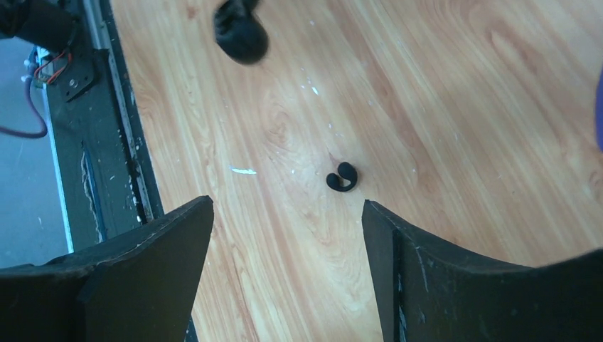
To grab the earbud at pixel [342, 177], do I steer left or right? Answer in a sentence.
In the photo, the earbud at pixel [342, 177] is found to the right of the gripper.

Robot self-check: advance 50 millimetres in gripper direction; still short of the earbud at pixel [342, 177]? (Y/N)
Y.

